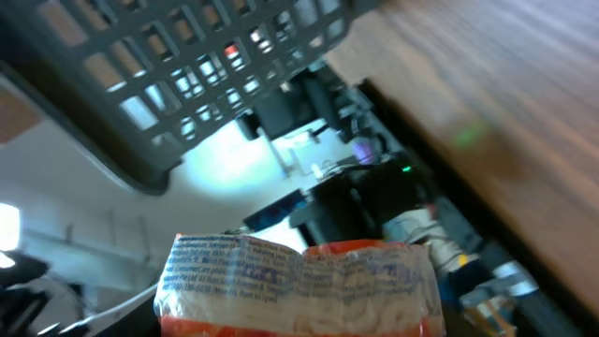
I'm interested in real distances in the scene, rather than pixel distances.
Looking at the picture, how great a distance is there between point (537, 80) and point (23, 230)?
352.5 cm

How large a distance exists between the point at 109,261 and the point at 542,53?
381.3cm

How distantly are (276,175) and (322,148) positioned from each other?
2.366ft

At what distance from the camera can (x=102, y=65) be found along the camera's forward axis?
0.698 ft

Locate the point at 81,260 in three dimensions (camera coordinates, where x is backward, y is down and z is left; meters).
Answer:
(-2.880, 0.894, 2.058)

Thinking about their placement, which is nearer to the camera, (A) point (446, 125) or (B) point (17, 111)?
(A) point (446, 125)

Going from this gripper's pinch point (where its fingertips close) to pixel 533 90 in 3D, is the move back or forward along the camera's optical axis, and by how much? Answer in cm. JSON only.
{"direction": "forward", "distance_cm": 8.1}

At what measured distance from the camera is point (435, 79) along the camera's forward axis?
260mm

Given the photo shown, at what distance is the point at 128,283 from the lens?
3246mm

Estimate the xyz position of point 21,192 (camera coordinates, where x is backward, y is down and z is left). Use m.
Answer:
(-2.523, 0.209, 2.306)

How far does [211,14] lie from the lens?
226 millimetres

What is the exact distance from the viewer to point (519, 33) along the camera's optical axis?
16.5 cm

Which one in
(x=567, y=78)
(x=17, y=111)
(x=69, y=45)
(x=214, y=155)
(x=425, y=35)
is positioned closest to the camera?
(x=567, y=78)

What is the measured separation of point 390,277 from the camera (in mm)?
71

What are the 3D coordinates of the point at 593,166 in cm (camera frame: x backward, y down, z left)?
(-16.5, -0.1, -16.3)

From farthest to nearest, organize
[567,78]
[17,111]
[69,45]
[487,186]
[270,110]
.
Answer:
[270,110]
[17,111]
[487,186]
[69,45]
[567,78]

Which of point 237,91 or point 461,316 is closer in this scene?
point 461,316

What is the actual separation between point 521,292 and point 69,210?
11.464ft

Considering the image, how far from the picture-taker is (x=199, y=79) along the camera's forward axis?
247mm

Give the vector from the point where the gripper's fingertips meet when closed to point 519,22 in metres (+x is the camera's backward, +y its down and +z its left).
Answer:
(-0.067, -0.113, -0.121)

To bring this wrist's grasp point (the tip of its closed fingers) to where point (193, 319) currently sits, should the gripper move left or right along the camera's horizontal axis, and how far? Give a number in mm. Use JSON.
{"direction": "left", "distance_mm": 22}

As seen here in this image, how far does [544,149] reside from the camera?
0.622ft

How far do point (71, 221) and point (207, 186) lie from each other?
4.522 ft

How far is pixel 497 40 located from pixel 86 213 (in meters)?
3.589

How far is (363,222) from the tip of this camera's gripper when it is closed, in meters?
0.219

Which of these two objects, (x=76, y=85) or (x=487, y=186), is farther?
(x=487, y=186)

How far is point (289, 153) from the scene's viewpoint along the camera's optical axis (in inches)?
149.71
